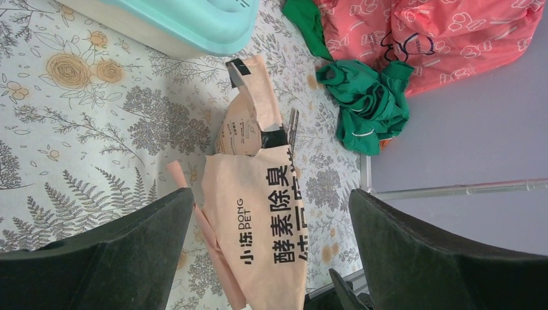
Prompt: Which half of the frame is the better place to drop a tool that must not touch the part of the litter box near 189,28, left or right?
Response: Right.

Prompt: Would the test x < width / 2 evaluate to true for the litter box near 189,28?
Response: Yes.

